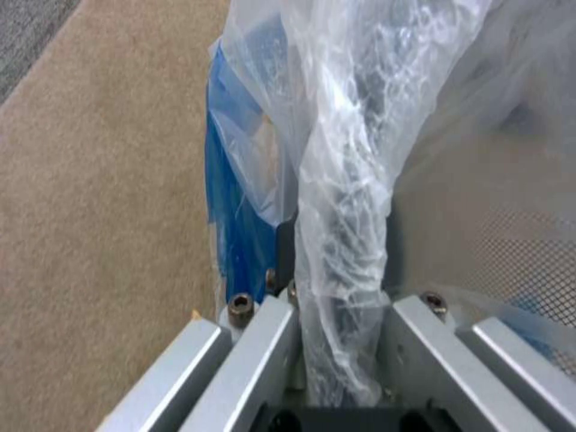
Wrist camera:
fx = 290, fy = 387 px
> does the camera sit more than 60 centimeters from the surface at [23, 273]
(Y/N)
N.
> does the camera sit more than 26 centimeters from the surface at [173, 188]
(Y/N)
Y.
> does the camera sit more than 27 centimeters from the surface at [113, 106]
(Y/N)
Y.
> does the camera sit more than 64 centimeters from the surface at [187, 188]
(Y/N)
N.
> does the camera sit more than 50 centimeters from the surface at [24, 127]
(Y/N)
N.
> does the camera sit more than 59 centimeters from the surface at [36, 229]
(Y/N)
N.
